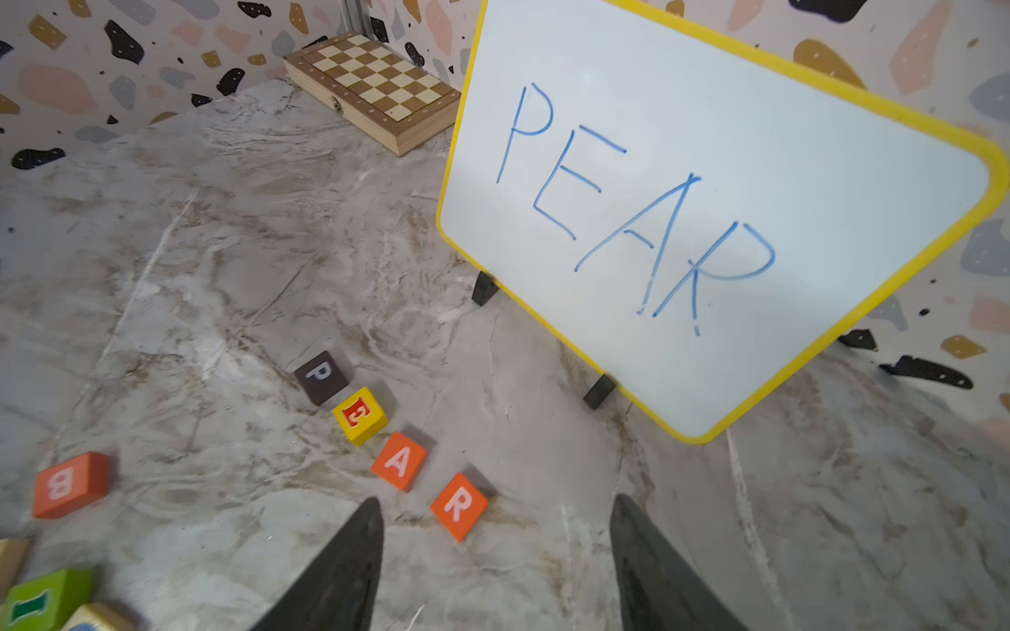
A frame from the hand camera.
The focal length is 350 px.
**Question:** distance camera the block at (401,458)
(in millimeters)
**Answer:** 258

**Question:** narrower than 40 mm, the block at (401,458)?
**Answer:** yes

